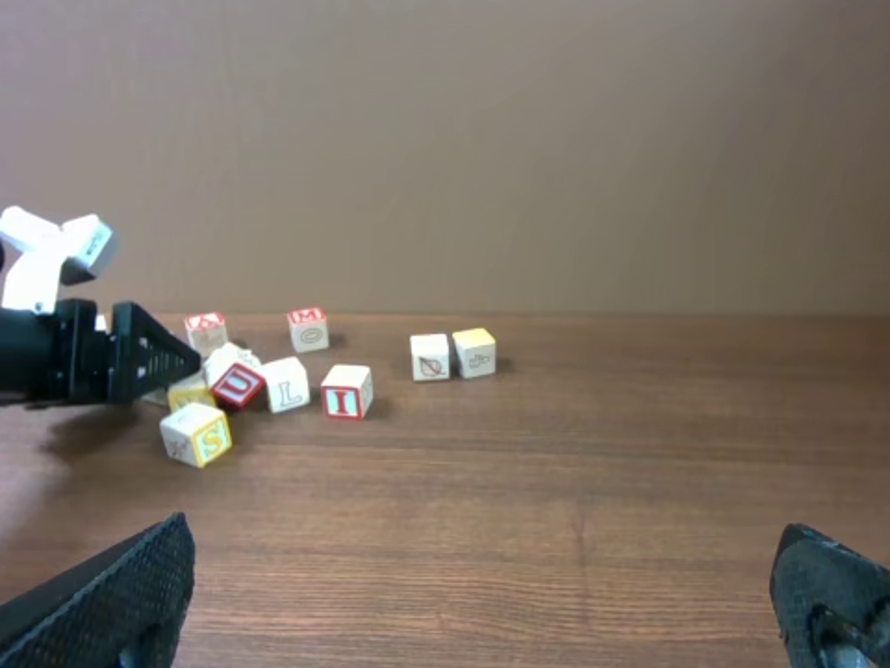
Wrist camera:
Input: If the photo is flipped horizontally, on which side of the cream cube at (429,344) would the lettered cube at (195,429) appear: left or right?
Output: right
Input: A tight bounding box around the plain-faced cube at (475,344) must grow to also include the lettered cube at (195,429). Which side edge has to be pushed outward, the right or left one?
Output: left
